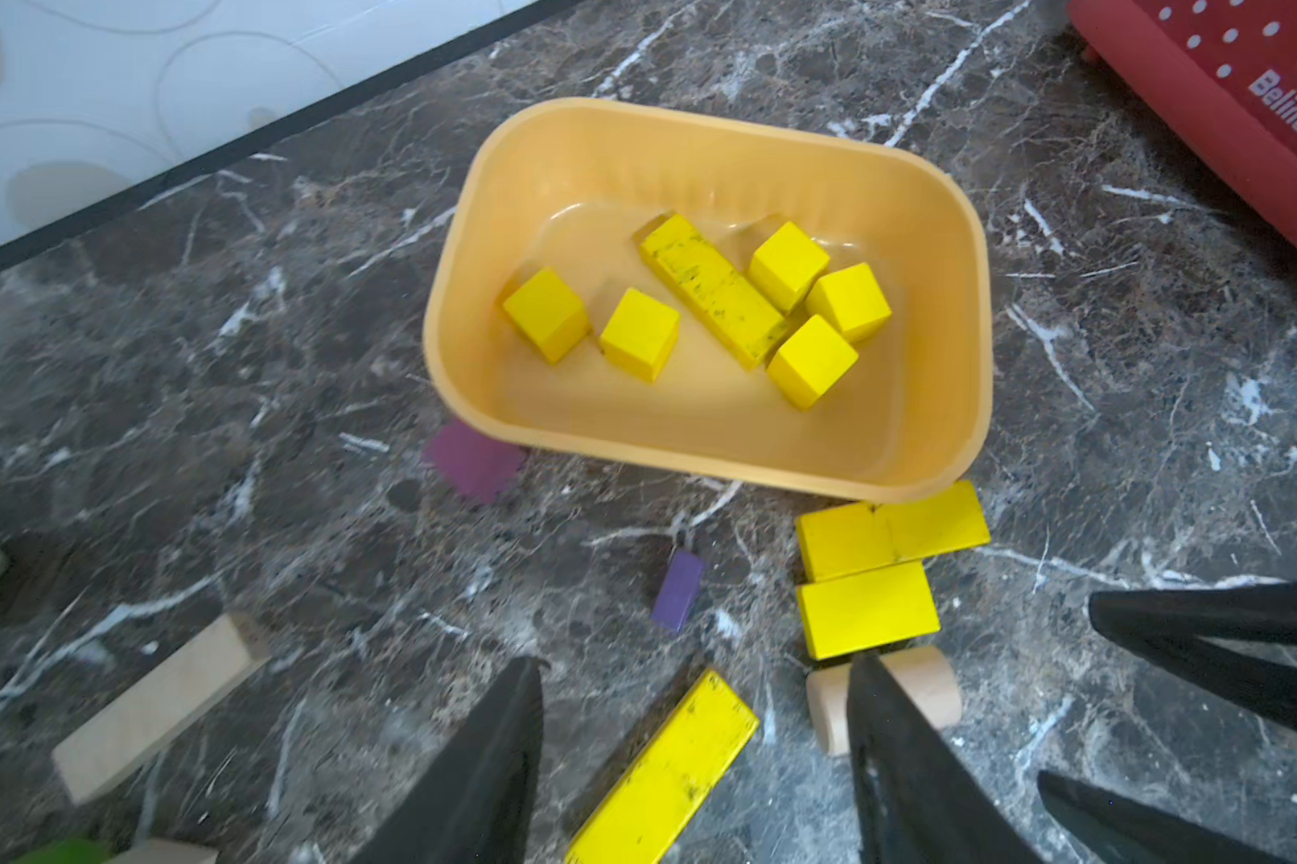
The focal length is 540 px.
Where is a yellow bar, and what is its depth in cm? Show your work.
Position in the image: (643, 815)
Edges: (634, 762), (696, 810)
Span in pixels = sqrt((696 - 634)^2 + (810 - 762)^2) = 78 px
Real span ≈ 3.1 cm
Distance = focal length * real span / span in pixels = 540 * 3.1 / 78 = 21.5 cm
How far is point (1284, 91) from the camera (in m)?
0.299
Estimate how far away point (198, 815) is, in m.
0.228
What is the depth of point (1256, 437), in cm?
30.2
